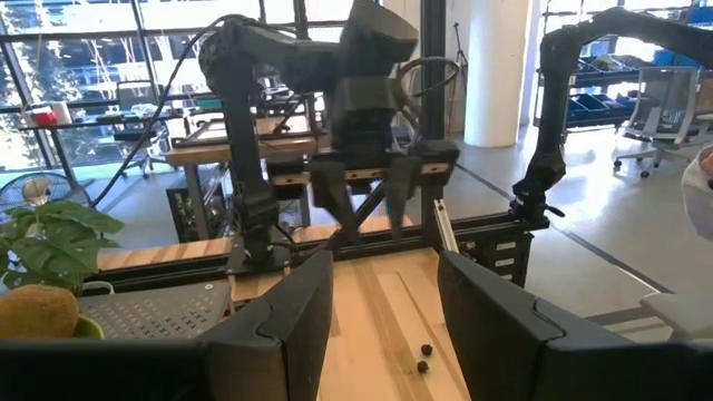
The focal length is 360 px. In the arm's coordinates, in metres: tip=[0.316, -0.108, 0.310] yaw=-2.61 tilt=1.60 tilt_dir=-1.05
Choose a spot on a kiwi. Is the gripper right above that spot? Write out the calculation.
Kiwi: pixel (38, 306)
Where the gripper would land: below the image
Offset right in the image ≈ -0.238 m
Offset up in the image ≈ 0.114 m
Image right, in the arm's axes = (cos(yaw), sin(yaw)) = (cos(-2.61), sin(-2.61)) = (-0.862, -0.507)
Image up, in the arm's axes = (-sin(yaw), cos(yaw)) = (0.507, -0.862)
Move = offset right * image right + offset up * image up = -0.238 * (-0.862, -0.507) + 0.114 * (0.507, -0.862) = (0.263, 0.022) m
Target = tip + move = (0.316, -0.108) + (0.263, 0.022) = (0.579, -0.086) m
Length of the move = sqrt(0.263^2 + 0.022^2) = 0.264 m
Lined up (within 0.02 m)? 0.264 >= 0.02, so no
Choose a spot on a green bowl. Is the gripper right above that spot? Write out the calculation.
Green bowl: pixel (87, 330)
Where the gripper would land: below the image
Offset right in the image ≈ -0.224 m
Offset up in the image ≈ 0.128 m
Image right, in the arm's axes = (cos(yaw), sin(yaw)) = (cos(-2.61), sin(-2.61)) = (-0.862, -0.507)
Image up, in the arm's axes = (-sin(yaw), cos(yaw)) = (0.507, -0.862)
Move = offset right * image right + offset up * image up = -0.224 * (-0.862, -0.507) + 0.128 * (0.507, -0.862) = (0.258, 0.003) m
Target = tip + move = (0.316, -0.108) + (0.258, 0.003) = (0.574, -0.105) m
Length of the move = sqrt(0.258^2 + 0.003^2) = 0.258 m
Lined up (within 0.02 m)? 0.258 >= 0.02, so no
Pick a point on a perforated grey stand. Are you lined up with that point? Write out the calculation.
Perforated grey stand: pixel (174, 312)
Where the gripper would land: below the image
Offset right in the image ≈ -0.227 m
Offset up in the image ≈ 0.243 m
Image right, in the arm's axes = (cos(yaw), sin(yaw)) = (cos(-2.61), sin(-2.61)) = (-0.862, -0.507)
Image up, in the arm's axes = (-sin(yaw), cos(yaw)) = (0.507, -0.862)
Move = offset right * image right + offset up * image up = -0.227 * (-0.862, -0.507) + 0.243 * (0.507, -0.862) = (0.319, -0.094) m
Target = tip + move = (0.316, -0.108) + (0.319, -0.094) = (0.635, -0.202) m
Length of the move = sqrt(0.319^2 + (-0.094)^2) = 0.333 m
Lined up (within 0.02 m)? 0.333 >= 0.02, so no
